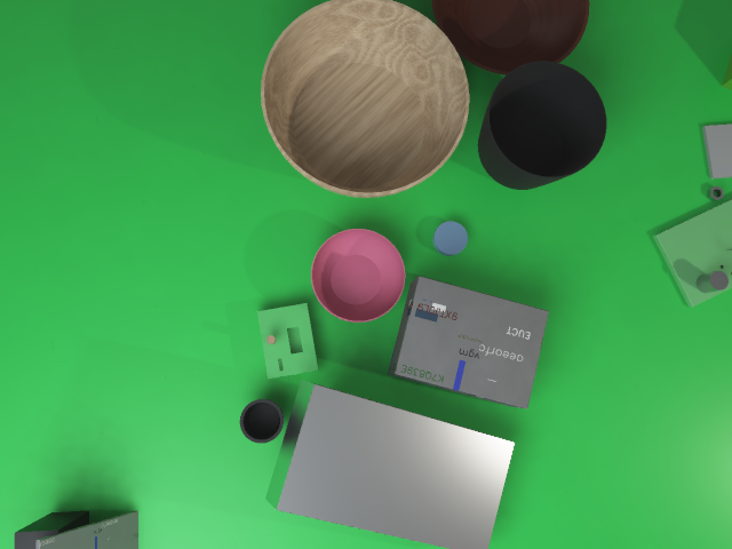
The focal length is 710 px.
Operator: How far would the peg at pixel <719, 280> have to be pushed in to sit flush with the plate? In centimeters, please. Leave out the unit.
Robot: 3
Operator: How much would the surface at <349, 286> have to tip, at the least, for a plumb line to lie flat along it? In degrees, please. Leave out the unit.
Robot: 90
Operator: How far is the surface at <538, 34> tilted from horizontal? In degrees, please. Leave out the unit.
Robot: 36
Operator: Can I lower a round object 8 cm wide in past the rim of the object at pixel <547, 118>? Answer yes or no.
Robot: yes
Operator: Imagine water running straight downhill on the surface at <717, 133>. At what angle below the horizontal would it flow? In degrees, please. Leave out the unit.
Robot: 0
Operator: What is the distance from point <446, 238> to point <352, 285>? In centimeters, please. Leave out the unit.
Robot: 12
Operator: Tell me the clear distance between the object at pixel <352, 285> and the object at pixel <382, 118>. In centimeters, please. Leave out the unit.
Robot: 4
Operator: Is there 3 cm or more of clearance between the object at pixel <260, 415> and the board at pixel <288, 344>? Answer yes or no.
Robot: no
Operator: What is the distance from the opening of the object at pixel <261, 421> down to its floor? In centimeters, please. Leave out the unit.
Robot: 4
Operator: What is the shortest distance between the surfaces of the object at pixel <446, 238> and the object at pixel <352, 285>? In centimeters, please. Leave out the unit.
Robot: 5
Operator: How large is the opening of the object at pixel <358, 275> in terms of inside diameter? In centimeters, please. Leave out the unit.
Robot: 10
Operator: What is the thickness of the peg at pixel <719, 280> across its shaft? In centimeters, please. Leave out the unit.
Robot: 2
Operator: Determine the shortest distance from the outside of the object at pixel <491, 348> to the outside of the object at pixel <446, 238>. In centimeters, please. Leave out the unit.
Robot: 4
